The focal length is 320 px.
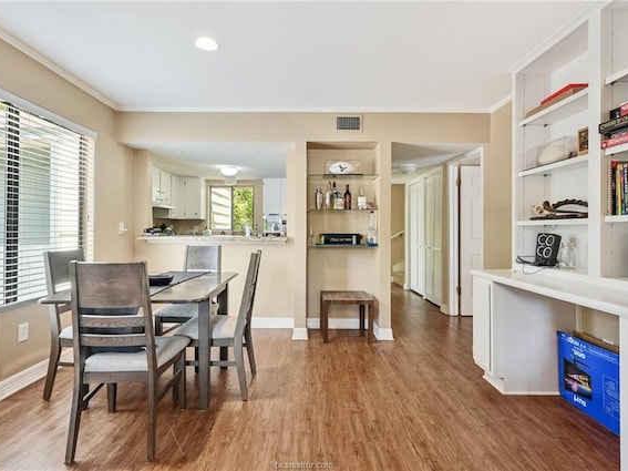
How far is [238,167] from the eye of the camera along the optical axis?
488 cm

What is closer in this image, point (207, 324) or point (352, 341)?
point (207, 324)

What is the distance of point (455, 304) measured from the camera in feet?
14.7

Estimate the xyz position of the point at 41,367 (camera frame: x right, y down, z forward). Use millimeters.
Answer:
(-2154, 1042, 2457)

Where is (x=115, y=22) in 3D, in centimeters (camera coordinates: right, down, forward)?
(-128, -137, 202)

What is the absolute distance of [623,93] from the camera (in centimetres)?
191

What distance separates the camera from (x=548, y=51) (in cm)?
233

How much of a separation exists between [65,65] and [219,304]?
233 cm

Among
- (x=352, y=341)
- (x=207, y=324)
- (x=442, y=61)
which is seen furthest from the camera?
(x=352, y=341)

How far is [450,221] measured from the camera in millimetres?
4470

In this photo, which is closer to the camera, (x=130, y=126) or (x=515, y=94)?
(x=515, y=94)

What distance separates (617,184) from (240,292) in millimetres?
3388

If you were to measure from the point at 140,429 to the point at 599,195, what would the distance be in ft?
9.74

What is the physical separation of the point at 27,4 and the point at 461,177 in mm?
4572

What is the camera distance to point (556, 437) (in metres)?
1.83

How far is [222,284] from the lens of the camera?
7.41 feet

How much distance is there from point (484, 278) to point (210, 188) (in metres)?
5.23

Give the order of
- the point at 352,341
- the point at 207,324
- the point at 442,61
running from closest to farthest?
the point at 207,324 → the point at 442,61 → the point at 352,341

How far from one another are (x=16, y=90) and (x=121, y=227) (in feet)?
5.25

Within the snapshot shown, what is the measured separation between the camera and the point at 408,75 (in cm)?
275

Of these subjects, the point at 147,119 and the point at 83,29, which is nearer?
the point at 83,29

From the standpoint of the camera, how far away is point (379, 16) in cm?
199

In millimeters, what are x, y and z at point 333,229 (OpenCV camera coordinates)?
(235, -65, 3878)
